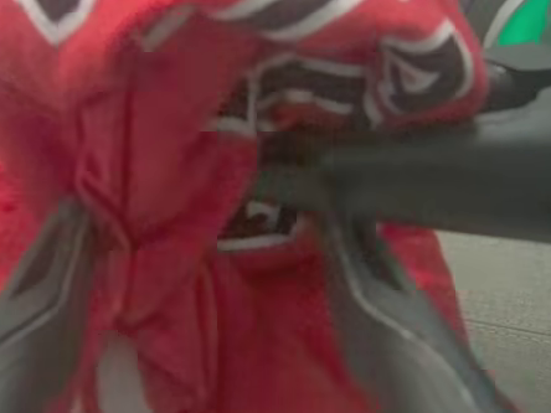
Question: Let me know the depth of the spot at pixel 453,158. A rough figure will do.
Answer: Around 9 centimeters.

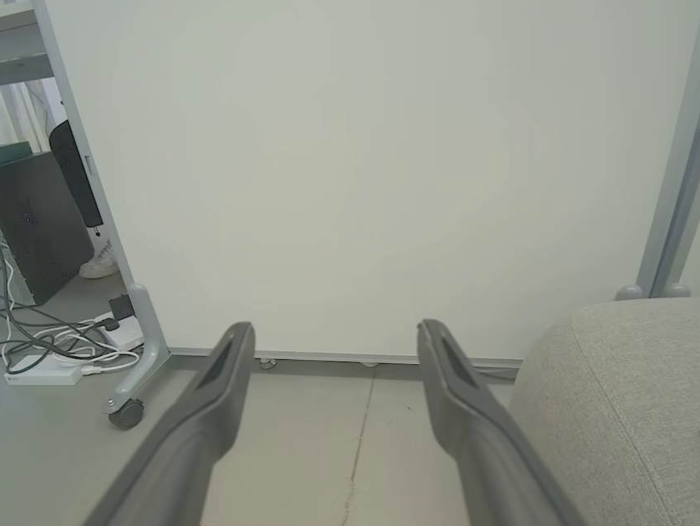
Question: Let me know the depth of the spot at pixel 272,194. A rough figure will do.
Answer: Around 69 centimeters.

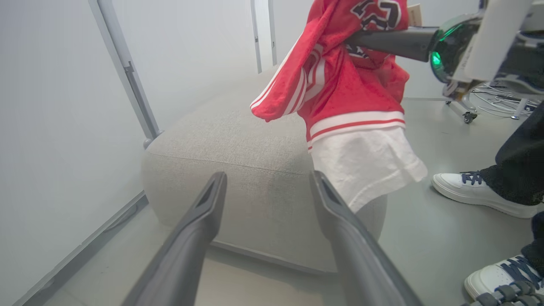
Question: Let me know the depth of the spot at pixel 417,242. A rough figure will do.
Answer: Around 53 centimeters.

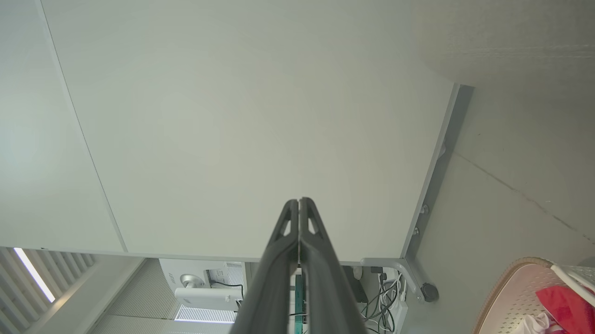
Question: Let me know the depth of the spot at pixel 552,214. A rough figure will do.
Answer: Around 42 centimeters.

